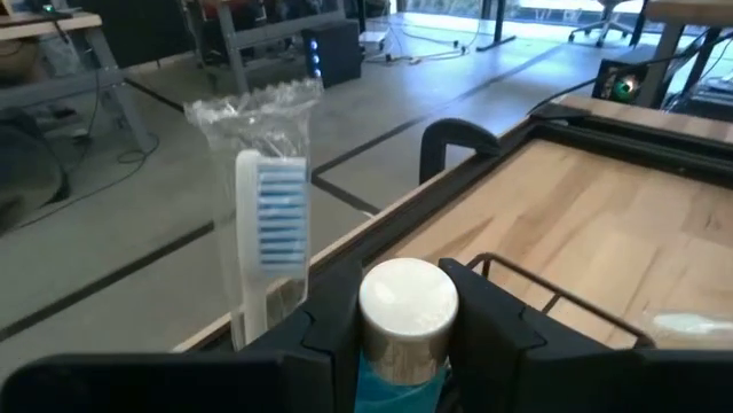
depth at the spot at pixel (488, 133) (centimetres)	42.2
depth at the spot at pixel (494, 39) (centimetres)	399.2
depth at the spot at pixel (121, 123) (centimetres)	286.3
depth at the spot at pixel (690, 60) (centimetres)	199.4
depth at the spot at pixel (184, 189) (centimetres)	212.6
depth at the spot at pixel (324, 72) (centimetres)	331.9
